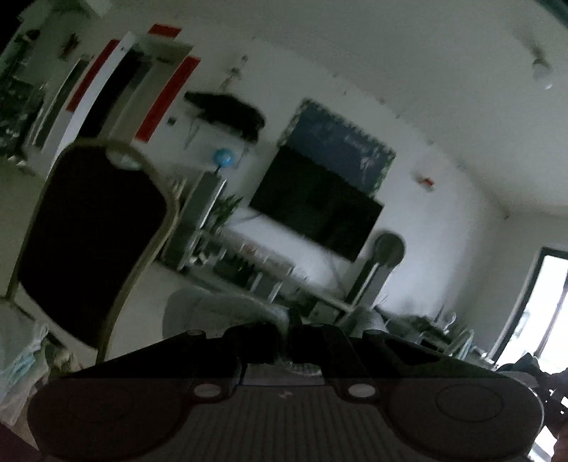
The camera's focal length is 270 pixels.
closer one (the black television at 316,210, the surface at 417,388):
surface at 417,388
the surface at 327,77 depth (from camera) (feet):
7.8
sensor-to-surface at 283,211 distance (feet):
8.2
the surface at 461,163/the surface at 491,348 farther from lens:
surface at 461,163
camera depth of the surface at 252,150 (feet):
7.9
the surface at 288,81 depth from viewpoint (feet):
7.7
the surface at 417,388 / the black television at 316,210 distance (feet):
8.3
